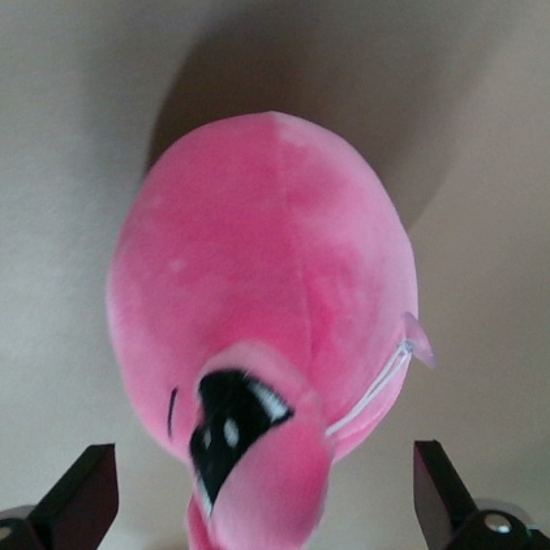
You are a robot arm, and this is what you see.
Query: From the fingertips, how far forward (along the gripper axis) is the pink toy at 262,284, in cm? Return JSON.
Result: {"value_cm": 0.9}
